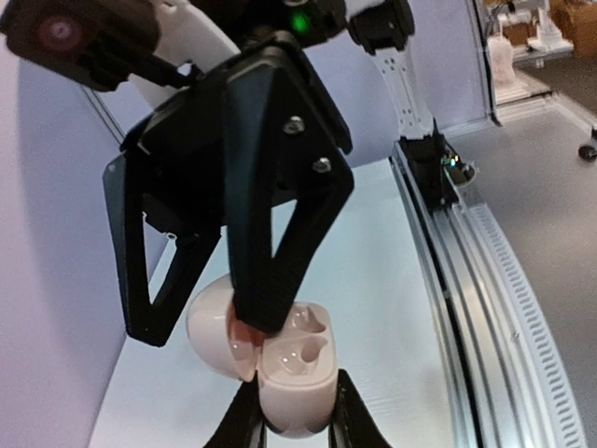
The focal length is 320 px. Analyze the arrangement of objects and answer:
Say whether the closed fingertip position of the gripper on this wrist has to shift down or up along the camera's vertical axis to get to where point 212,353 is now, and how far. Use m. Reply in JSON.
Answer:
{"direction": "up", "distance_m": 0.021}

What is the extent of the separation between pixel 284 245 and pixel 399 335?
1.342 ft

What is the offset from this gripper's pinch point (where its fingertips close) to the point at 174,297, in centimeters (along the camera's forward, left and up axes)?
(2.7, 4.9, 2.2)

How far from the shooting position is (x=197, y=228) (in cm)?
14.7

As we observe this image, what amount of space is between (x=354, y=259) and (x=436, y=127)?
0.301 m

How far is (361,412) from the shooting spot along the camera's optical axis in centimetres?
6.9

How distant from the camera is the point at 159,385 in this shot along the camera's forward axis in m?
0.537

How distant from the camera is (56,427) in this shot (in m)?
0.421

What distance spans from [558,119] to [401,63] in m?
0.563

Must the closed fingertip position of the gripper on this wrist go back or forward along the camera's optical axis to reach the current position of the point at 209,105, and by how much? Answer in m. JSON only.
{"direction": "forward", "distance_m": 0.017}

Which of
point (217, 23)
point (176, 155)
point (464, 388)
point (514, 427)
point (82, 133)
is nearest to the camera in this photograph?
point (176, 155)

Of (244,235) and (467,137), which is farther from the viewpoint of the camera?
(467,137)

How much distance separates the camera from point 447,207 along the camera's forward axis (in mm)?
585

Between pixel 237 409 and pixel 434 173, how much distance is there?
638mm

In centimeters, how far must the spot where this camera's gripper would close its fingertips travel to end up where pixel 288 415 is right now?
2.8

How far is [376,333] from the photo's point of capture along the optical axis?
46.0 centimetres

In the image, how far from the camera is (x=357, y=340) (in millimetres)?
465

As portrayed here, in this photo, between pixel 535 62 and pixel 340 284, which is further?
pixel 535 62

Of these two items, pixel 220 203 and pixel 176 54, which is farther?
pixel 220 203

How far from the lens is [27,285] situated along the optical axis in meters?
0.483

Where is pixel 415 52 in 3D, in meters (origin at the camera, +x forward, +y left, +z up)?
(0.665, -0.292, 0.408)

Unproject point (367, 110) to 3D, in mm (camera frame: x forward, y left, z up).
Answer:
(786, -187, 287)

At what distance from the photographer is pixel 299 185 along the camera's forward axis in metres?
0.121

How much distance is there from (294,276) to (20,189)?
733mm

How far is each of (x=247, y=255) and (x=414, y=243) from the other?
1.752 ft

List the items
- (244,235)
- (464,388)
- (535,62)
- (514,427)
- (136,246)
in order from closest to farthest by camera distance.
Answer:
(244,235) → (136,246) → (514,427) → (464,388) → (535,62)

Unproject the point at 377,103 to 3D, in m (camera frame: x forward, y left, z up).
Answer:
(0.770, -0.212, 0.304)
